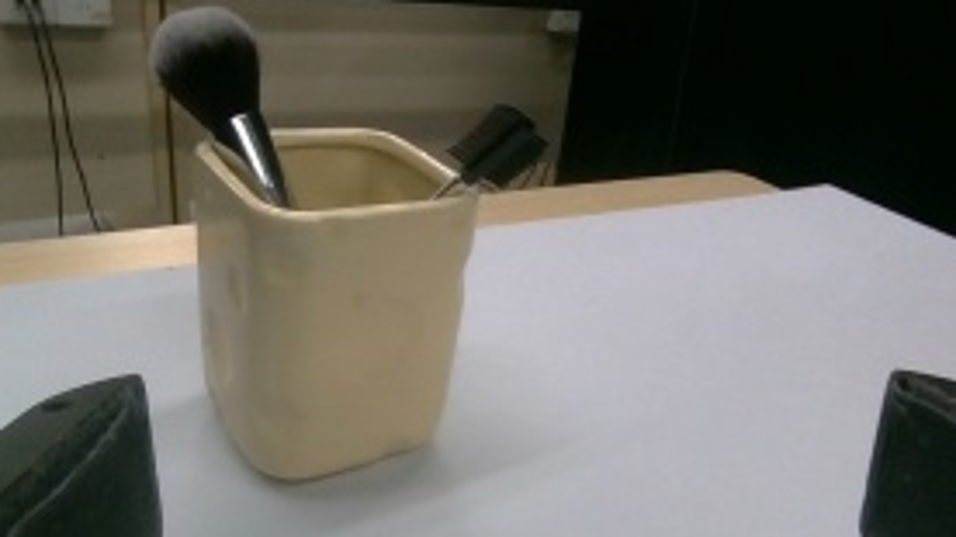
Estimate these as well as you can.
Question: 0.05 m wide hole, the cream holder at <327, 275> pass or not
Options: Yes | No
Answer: No

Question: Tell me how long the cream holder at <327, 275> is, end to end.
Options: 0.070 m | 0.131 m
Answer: 0.131 m

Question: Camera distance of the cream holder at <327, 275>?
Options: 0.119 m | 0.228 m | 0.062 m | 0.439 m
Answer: 0.228 m

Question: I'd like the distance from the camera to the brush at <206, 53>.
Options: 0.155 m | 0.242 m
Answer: 0.242 m

